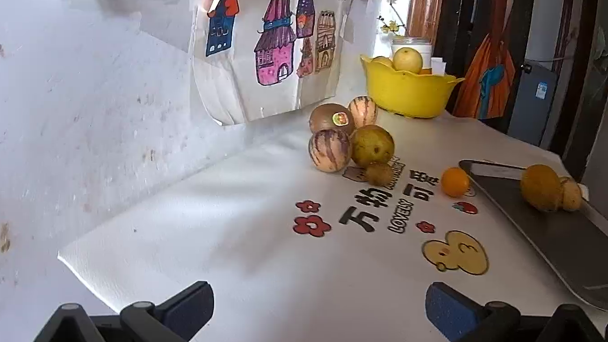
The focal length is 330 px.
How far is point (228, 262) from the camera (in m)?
0.218
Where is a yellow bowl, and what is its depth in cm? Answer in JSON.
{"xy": [407, 94], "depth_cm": 58.6}
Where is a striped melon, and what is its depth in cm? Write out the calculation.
Position in the image: (330, 146)
Opposite edges: (327, 129), (332, 172)
Size in pixels = sqrt((332 - 327)^2 + (172 - 129)^2) = 43 px
Physical size: about 4.5 cm
Depth = focal length * physical size / size in pixels = 330 * 4.5 / 43 = 34.5 cm
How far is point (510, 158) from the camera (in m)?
0.528
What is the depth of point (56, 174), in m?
0.179
